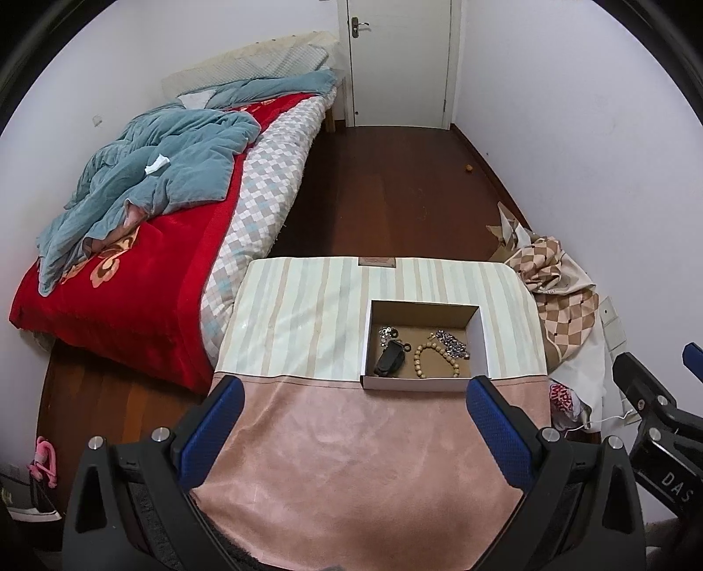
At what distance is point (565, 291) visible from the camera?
0.683 meters

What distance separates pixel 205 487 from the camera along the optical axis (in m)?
0.286

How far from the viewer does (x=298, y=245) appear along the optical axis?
1.198 m

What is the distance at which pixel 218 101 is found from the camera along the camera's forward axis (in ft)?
4.493

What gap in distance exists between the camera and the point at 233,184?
2.136 ft

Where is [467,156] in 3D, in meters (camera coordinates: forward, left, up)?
(1.680, -0.846, 1.059)

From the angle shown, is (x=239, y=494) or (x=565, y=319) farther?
(x=565, y=319)

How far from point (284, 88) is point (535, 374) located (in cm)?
186.1

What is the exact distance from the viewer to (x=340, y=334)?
0.445 m

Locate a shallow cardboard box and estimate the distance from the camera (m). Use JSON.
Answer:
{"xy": [477, 333], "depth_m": 0.380}

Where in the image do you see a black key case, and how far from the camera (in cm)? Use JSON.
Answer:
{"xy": [389, 359], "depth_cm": 36.3}

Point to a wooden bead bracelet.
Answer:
(436, 360)

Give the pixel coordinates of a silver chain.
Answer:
(452,343)

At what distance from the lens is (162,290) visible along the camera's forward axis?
1.457ft

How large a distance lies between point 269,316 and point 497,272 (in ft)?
1.510

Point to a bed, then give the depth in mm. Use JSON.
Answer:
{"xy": [145, 263], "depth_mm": 486}

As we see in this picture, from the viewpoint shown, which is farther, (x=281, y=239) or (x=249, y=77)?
(x=249, y=77)

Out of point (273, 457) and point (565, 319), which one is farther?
point (565, 319)

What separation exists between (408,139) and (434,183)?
682mm

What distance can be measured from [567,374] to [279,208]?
3.235 ft

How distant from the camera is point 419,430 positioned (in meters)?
0.352

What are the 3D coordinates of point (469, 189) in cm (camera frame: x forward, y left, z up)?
(142.6, -69.8, 65.6)

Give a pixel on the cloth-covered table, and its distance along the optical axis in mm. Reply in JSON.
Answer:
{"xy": [307, 307], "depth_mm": 475}
